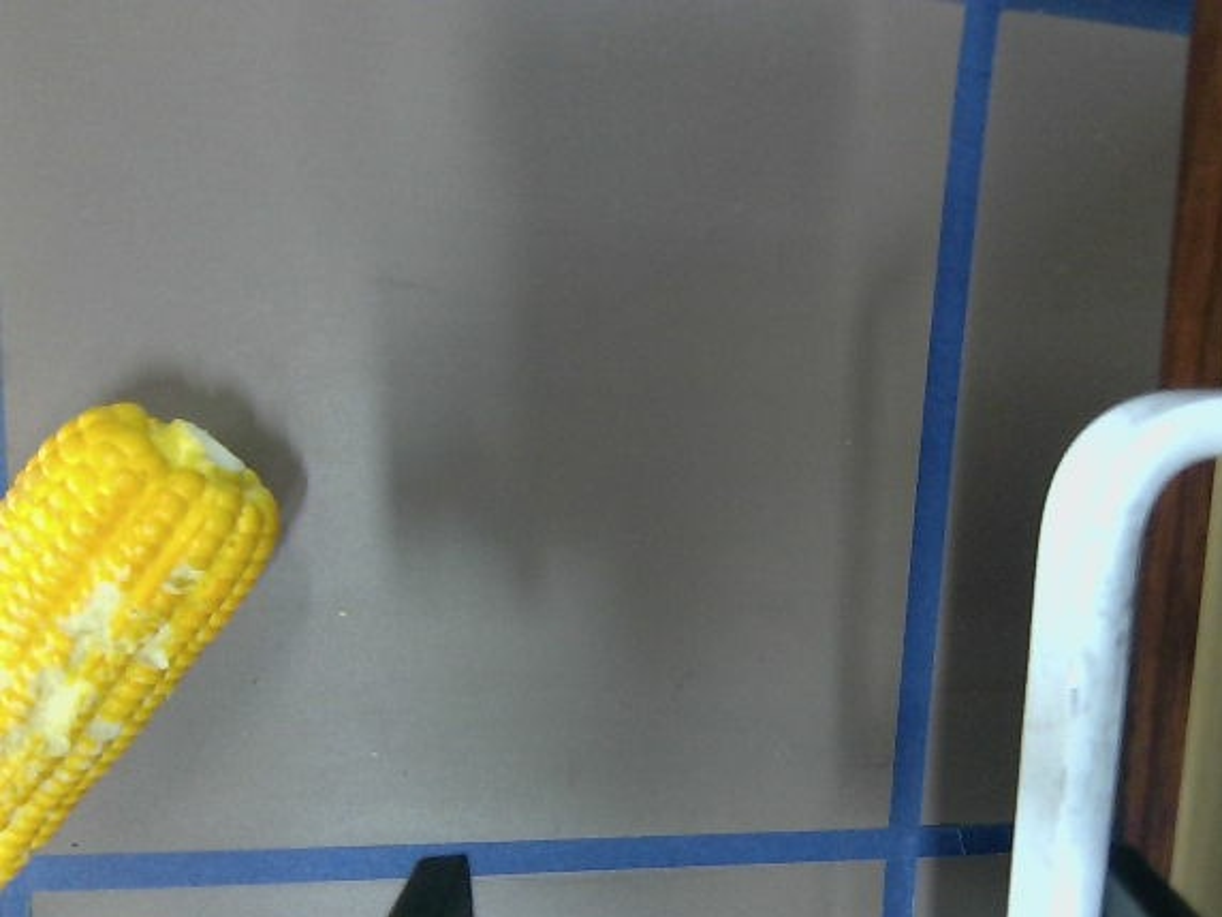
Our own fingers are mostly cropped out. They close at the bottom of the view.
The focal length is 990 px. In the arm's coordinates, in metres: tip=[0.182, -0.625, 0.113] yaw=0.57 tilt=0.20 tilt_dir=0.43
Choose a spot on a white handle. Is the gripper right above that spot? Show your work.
White handle: pixel (1114, 471)
Spot straight below the gripper: (655, 667)
Error right in the picture ≈ 0.039 m
Error up in the picture ≈ 0.066 m
Picture right, in the arm's axes = (cos(yaw), sin(yaw)) = (cos(0.57), sin(0.57)) = (0.842, 0.540)
Picture up, in the arm's axes = (-sin(yaw), cos(yaw)) = (-0.540, 0.842)
Move = error right * picture right + error up * picture up = 0.039 * (0.842, 0.540) + 0.066 * (-0.540, 0.842) = (-0.003, 0.077) m
Goal = tip + move = (0.182, -0.625) + (-0.003, 0.077) = (0.179, -0.548) m
Distance to move = sqrt((-0.003)^2 + 0.077^2) = 0.077 m
Lined up (within 0.02 m)? 0.077 >= 0.02, so no
